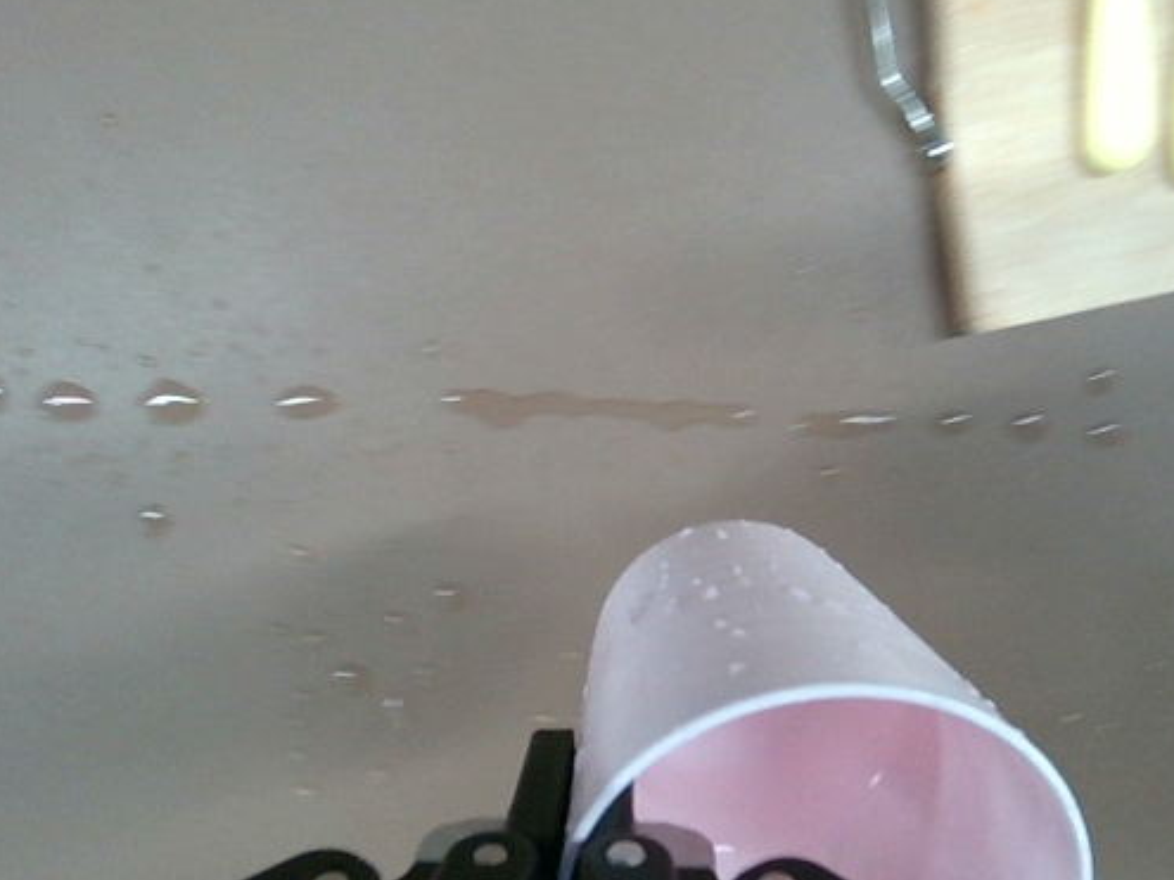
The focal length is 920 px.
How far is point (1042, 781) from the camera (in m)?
0.13
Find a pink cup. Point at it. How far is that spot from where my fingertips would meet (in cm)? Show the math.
Where the fingertips would meet: at (580, 820), depth ≈ 16.4 cm
Pink cup: at (859, 760), depth ≈ 18.9 cm
Ahead = object depth - fingertip depth = 18.9 - 16.4 = 2.5 cm
Right of the fingertips ≈ 5.6 cm
Down from the fingertips ≈ -0.3 cm
Total distance = √(ahead² + right² + down²) = √(2.5² + 5.6² + (-0.3)²) = 6.1 cm
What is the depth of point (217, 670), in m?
0.34
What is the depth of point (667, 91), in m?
0.32
